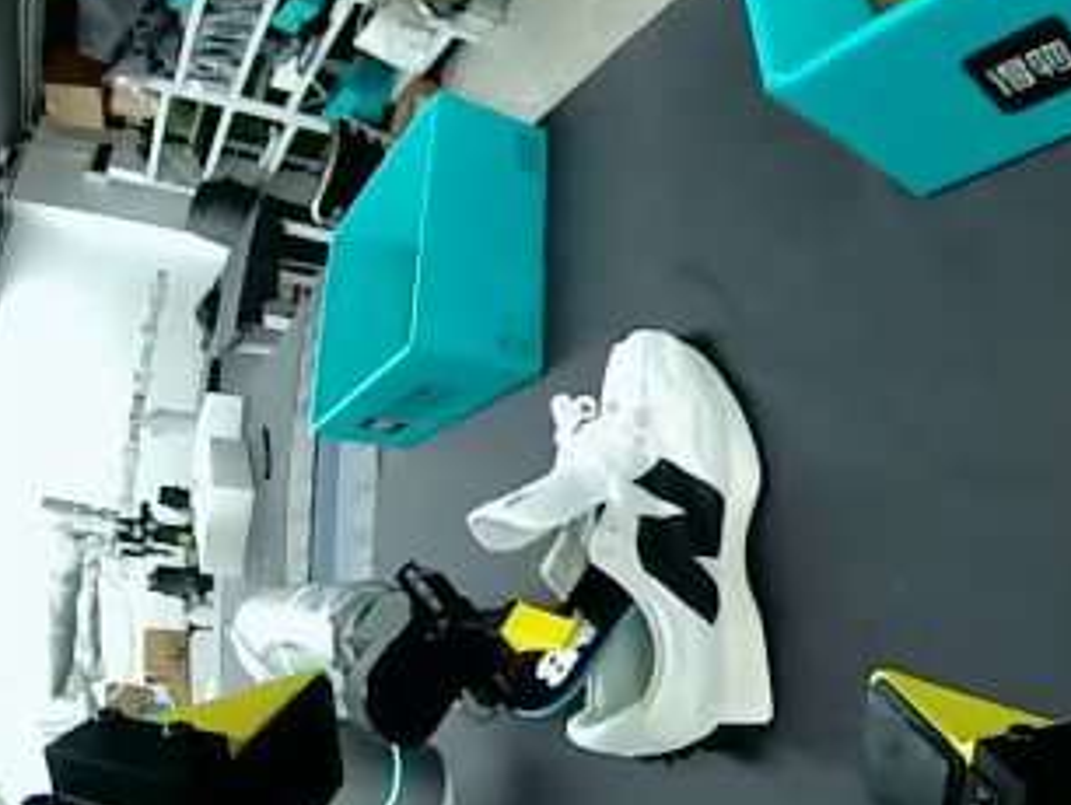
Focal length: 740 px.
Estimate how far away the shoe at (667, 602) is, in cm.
48.2
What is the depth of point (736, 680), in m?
0.420
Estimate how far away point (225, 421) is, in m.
2.401
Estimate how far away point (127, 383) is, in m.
3.923
